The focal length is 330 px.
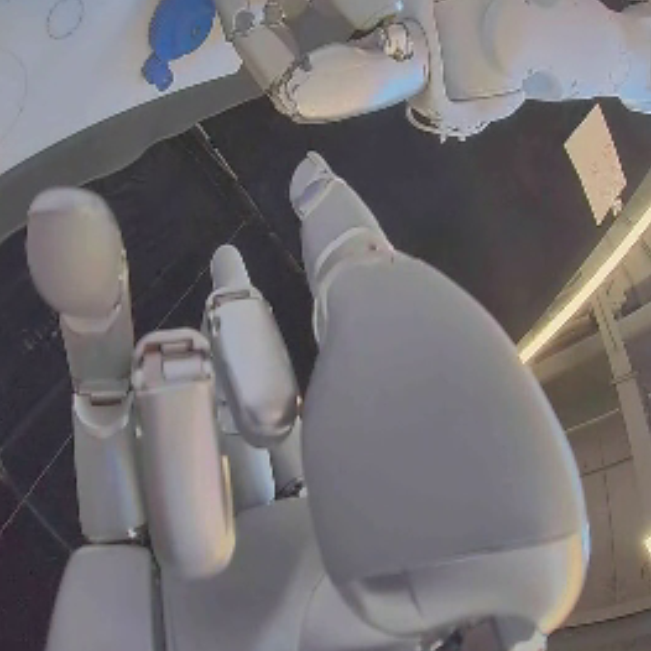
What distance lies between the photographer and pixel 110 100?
0.205 m

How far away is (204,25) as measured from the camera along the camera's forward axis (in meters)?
0.204

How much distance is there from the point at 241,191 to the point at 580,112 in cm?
114.1

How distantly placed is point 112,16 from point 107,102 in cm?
7.1

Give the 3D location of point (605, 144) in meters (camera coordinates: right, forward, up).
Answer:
(0.995, 0.854, 0.497)

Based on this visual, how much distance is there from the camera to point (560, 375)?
257.1cm

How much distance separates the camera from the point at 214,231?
88.0 centimetres

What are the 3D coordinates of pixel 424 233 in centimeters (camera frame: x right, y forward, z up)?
(30.1, 96.8, 22.1)

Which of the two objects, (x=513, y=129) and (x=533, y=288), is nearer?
(x=513, y=129)

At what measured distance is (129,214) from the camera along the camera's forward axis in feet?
2.338

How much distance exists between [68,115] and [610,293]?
11.390 feet

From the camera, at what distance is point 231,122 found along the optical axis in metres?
0.869

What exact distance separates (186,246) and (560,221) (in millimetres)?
1192

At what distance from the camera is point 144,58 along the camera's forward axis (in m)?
0.203

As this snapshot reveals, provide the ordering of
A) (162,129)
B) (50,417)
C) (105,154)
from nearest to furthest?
(105,154)
(162,129)
(50,417)

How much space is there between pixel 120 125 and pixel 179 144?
0.683m

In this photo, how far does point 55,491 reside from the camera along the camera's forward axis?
520mm

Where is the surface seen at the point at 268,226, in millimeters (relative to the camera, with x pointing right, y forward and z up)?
(-177, 999, 243)

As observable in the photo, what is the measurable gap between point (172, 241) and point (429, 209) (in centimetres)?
72.8

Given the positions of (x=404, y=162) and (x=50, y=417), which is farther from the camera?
(x=404, y=162)

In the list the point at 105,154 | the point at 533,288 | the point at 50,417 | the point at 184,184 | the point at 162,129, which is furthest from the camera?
the point at 533,288

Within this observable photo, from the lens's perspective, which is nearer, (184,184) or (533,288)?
(184,184)

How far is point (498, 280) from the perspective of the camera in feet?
3.408
